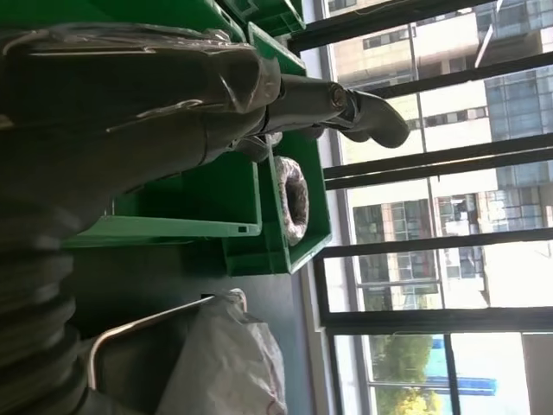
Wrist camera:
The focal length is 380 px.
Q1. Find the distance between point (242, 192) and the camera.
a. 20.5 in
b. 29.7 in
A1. a

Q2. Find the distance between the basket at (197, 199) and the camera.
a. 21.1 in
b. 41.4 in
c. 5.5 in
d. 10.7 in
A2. a

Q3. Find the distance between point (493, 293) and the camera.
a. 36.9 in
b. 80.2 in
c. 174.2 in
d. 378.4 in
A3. b

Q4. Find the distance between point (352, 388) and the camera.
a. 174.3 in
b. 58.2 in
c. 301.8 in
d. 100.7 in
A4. d

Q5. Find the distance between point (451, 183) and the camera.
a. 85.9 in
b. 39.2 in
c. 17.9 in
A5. a

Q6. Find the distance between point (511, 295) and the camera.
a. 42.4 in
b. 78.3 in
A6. b

